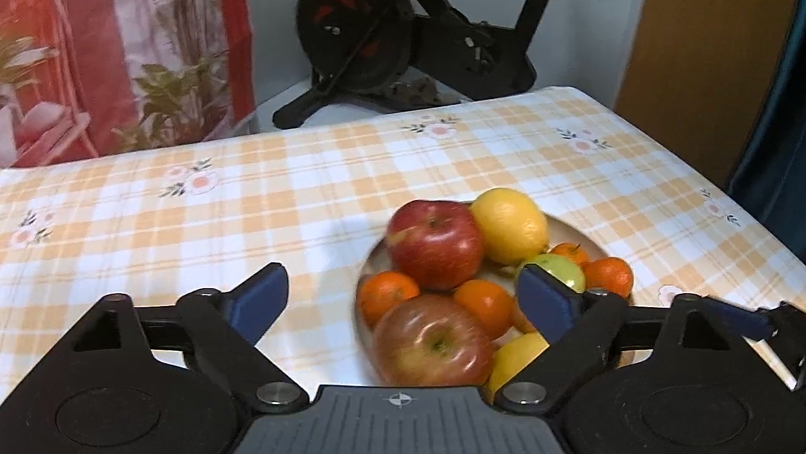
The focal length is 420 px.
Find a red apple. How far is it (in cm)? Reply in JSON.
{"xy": [436, 242], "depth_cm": 25.7}
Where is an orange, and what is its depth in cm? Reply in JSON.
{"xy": [482, 298], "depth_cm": 24.5}
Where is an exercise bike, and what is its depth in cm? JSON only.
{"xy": [361, 32], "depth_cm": 130.0}
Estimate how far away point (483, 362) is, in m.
0.195
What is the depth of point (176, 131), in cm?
79.6
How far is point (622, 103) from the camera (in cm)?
77.4
